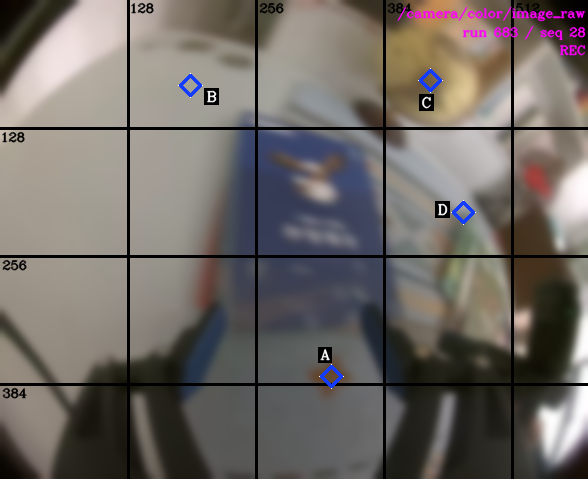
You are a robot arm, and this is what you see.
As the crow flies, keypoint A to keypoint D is 51 centimeters.
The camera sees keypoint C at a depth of 22 centimeters.
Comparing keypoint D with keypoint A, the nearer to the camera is keypoint A.
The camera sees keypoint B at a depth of 23 centimeters.
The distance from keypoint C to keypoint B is 35 centimeters.
